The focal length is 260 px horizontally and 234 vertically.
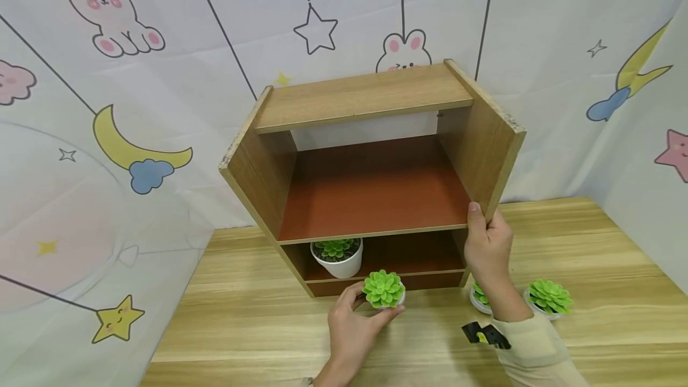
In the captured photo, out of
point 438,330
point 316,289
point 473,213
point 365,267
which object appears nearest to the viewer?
point 473,213

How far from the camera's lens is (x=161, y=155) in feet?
1.887

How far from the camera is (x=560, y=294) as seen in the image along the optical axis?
0.437 meters

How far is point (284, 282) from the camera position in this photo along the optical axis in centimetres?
60.4

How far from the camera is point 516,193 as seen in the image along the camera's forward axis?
26.33 inches

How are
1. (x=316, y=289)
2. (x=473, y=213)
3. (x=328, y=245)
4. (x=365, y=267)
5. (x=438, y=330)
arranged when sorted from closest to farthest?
(x=473, y=213)
(x=328, y=245)
(x=438, y=330)
(x=316, y=289)
(x=365, y=267)

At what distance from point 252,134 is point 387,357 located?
18.36 inches

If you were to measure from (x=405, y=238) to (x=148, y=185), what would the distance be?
1.900ft

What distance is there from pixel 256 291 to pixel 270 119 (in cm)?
43.6

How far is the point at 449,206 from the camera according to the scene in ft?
1.321

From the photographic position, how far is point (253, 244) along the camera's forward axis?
27.85 inches

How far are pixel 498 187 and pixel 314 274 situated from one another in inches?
14.38

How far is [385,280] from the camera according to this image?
0.408 metres

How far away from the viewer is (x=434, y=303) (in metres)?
0.522

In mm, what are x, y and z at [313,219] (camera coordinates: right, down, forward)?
(-56, 47, 421)

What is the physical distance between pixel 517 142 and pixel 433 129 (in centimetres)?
28.7

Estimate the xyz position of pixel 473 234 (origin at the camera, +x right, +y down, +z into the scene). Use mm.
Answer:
(171, 63, 360)

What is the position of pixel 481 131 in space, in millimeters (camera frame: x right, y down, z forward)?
(168, -86, 332)

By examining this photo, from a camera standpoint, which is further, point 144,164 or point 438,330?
point 144,164

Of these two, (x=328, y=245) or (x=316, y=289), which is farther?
(x=316, y=289)

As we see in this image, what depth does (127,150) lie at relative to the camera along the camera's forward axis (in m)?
0.526

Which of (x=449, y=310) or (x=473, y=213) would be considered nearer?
(x=473, y=213)

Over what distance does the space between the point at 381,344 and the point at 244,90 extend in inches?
22.53
